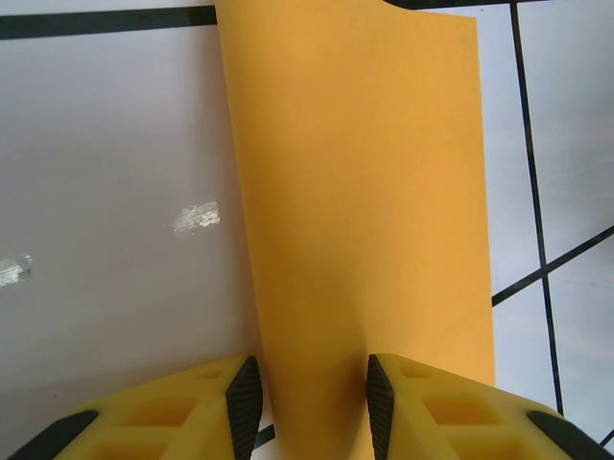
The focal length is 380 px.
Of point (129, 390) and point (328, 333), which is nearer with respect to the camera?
point (129, 390)

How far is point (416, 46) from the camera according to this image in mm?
107

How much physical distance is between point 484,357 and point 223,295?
0.328 feet

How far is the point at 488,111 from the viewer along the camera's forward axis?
12.6 cm

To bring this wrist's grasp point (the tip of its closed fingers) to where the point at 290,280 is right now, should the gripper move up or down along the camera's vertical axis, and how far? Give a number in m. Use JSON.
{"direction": "up", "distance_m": 0.023}

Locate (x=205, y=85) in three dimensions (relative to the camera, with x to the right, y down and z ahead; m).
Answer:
(-0.022, -0.032, 0.083)

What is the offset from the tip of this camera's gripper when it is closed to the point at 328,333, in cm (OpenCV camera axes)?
(0.4, -0.9, 0.1)

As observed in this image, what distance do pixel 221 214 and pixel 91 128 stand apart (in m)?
0.031

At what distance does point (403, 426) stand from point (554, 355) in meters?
0.127

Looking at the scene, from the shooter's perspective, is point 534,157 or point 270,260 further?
point 534,157

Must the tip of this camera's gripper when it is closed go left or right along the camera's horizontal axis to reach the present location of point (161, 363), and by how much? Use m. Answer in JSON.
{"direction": "left", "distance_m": 0.033}

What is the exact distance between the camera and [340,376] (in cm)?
9.7

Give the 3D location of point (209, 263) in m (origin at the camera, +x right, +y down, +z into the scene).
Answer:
(-0.022, 0.007, 0.086)

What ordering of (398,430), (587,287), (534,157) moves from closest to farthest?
1. (398,430)
2. (534,157)
3. (587,287)

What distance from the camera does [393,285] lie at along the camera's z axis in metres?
0.108

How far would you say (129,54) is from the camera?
7.6cm

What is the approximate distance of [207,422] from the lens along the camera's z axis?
2.40 inches

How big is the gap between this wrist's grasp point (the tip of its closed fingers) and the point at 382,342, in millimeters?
24

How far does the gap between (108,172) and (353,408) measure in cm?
8.3

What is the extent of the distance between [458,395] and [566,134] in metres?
0.128

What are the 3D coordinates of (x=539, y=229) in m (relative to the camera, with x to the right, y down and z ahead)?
(0.090, -0.001, 0.144)

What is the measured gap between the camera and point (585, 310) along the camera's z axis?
164 millimetres

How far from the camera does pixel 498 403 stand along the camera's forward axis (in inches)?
2.58

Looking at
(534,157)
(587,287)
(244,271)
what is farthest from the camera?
(587,287)

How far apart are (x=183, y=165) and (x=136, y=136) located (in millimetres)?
11

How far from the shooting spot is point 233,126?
0.083 m
